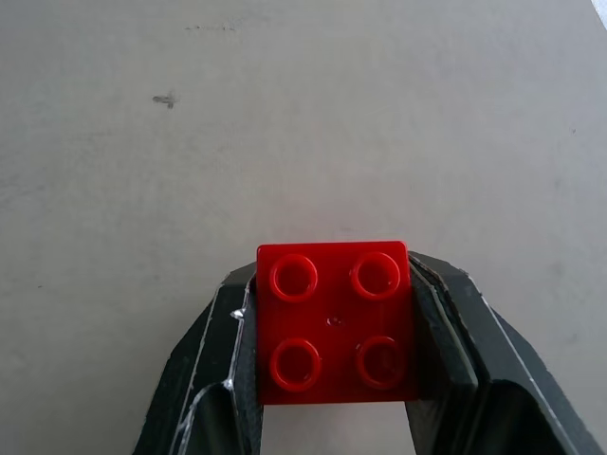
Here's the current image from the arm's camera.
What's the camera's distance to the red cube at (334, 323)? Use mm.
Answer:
74 mm
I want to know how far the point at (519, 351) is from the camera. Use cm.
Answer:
5.9 cm
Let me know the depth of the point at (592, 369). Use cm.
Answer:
11.1 cm
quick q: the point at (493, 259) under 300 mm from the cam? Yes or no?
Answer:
Yes
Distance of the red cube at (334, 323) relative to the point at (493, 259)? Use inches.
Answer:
3.0 in
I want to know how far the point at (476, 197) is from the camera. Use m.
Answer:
0.131 m
